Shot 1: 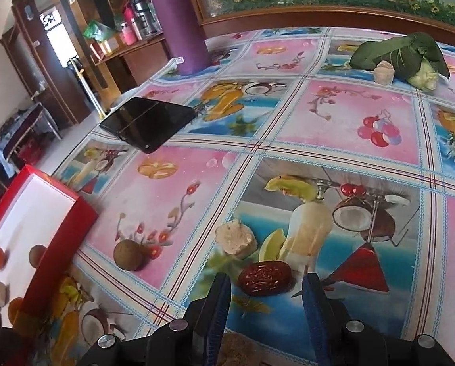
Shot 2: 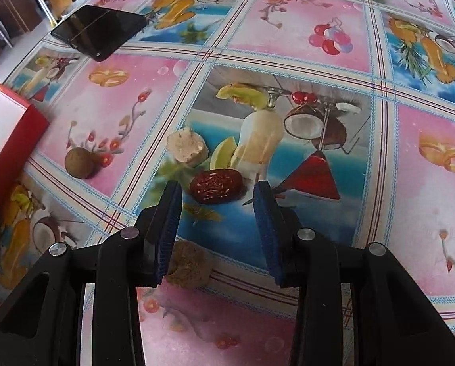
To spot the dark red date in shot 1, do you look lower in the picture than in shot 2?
yes
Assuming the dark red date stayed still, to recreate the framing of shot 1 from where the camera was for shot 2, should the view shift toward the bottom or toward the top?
toward the top
